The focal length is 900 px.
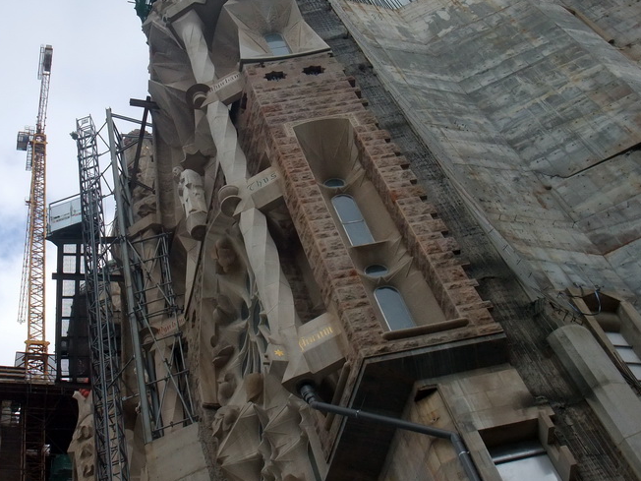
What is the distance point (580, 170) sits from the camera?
19.7 meters

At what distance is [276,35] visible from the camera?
23586 mm

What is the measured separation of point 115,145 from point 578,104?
16348 mm

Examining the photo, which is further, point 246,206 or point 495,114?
point 495,114

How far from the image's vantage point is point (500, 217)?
17783 mm

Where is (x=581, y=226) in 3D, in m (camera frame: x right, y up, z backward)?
(5.25, 0.29, -18.48)

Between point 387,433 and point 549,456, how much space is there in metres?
2.17

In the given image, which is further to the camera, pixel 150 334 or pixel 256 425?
pixel 150 334

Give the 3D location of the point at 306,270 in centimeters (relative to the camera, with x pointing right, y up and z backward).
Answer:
(-28, -56, -1722)

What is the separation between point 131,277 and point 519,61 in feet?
41.6

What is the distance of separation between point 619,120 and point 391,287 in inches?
323

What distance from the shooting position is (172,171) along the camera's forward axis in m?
28.1

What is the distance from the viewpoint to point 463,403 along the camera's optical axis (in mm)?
12343

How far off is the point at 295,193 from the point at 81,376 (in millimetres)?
31561

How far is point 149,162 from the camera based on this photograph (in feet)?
107

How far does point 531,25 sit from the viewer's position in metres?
24.6

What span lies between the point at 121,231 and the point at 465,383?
17.9m

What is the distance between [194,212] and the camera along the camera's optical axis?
2185 cm

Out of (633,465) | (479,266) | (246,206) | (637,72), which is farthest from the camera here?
(637,72)

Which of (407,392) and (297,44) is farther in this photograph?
(297,44)

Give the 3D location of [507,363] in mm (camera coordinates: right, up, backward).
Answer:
(2663, -1745, -13112)

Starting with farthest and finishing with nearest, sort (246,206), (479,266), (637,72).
(637,72)
(246,206)
(479,266)

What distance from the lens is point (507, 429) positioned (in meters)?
12.2
